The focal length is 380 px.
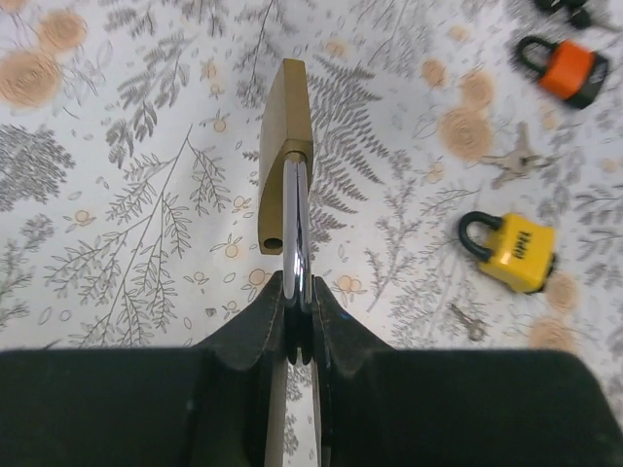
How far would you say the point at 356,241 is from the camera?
26.8cm

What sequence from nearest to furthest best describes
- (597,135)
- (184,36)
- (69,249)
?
(69,249), (184,36), (597,135)

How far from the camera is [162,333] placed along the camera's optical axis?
0.238 metres

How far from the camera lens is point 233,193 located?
0.259 metres

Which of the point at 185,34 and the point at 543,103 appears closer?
the point at 185,34

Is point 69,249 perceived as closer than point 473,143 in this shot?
Yes

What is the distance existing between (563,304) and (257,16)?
0.318 metres

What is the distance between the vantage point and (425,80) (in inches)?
11.75

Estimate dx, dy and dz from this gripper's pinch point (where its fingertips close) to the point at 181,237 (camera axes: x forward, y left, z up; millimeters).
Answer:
(100, 78, 17)

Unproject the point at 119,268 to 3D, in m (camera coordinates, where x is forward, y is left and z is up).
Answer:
(0.240, 0.117, -0.020)

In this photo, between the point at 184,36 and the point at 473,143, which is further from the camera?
the point at 473,143

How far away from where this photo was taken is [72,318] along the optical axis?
0.231 metres

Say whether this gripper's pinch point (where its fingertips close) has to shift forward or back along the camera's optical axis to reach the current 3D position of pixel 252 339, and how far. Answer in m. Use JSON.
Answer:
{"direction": "back", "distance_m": 0.066}

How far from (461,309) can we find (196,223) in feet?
0.643

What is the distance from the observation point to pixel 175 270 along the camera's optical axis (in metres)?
0.245

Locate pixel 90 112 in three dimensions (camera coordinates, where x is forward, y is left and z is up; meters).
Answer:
(0.252, 0.142, 0.083)

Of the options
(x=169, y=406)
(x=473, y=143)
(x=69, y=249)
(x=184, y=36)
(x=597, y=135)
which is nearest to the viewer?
(x=169, y=406)

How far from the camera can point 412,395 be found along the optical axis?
0.103ft

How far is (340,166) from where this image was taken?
0.275 meters

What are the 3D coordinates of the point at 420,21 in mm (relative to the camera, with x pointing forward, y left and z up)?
(306, -94, 174)

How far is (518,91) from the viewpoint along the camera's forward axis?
1.024 feet

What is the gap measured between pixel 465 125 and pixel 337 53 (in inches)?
4.52

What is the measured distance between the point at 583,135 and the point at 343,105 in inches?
8.21

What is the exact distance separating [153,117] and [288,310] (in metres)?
0.207

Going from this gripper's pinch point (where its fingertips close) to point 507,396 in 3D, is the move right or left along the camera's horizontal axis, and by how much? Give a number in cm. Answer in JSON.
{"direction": "right", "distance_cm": 1.8}

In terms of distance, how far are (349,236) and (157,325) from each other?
13.9cm

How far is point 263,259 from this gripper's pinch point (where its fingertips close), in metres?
0.109
